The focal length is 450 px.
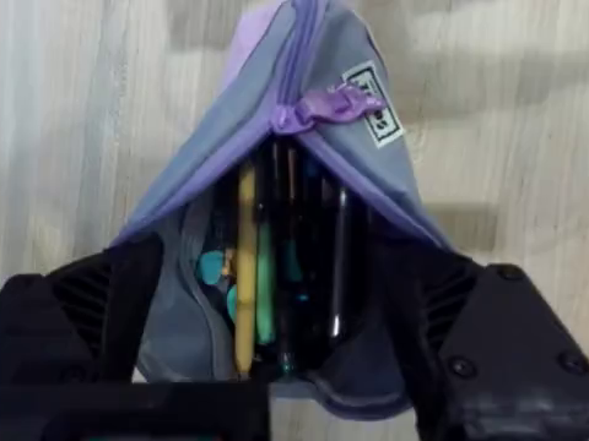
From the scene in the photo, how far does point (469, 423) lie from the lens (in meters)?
0.105

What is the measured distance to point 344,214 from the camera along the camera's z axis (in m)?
0.220

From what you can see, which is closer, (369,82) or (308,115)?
(308,115)

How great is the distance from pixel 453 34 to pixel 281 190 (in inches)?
5.36

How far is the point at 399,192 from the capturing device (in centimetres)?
20.8

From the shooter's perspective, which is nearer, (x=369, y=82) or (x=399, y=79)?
(x=369, y=82)

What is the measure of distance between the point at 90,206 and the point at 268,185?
0.404 ft

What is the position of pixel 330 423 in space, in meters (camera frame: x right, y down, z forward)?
(0.022, 0.124, 0.279)

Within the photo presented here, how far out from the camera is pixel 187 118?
10.53 inches

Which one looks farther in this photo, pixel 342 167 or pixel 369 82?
pixel 369 82

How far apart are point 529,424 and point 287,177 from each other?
0.493 ft

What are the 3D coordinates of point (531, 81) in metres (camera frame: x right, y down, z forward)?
(0.133, -0.079, 0.262)

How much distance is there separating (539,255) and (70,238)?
11.09 inches

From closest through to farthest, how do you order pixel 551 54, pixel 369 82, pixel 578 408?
pixel 578 408 → pixel 369 82 → pixel 551 54

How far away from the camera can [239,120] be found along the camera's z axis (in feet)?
0.673

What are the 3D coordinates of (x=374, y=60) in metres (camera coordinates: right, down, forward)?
(0.040, -0.082, 0.231)

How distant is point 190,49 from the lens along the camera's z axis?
26.4cm

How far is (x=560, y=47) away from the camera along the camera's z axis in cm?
26.0

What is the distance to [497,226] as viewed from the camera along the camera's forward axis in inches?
10.56

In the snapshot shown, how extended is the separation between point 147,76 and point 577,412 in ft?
0.842

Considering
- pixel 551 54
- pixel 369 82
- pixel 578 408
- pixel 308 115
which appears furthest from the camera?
pixel 551 54

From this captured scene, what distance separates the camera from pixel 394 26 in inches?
10.27

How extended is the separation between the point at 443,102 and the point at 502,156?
45 millimetres
